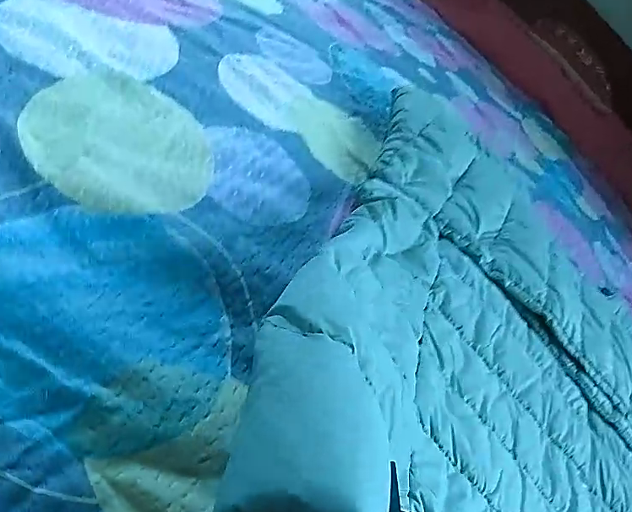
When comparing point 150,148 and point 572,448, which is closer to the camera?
point 150,148

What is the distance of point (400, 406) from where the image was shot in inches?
9.00

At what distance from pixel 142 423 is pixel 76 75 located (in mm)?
191

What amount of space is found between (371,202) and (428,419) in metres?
0.135

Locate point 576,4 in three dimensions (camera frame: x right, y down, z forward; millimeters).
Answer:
(888, -958, 1566)

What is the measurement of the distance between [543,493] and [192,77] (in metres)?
0.329

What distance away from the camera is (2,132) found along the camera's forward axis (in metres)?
0.202

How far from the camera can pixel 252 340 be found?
22.2 centimetres

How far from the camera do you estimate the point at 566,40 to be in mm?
1366

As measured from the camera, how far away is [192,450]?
172mm

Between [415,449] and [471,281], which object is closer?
[415,449]

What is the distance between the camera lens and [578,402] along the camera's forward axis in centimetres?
35.2

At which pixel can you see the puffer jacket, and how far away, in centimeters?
[505,379], 29.7 centimeters

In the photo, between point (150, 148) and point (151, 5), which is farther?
point (151, 5)

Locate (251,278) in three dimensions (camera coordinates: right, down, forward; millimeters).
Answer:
(-30, 10, 244)

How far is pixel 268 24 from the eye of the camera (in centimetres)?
43.8

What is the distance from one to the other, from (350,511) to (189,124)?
0.815 ft

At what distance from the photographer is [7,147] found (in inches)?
7.85
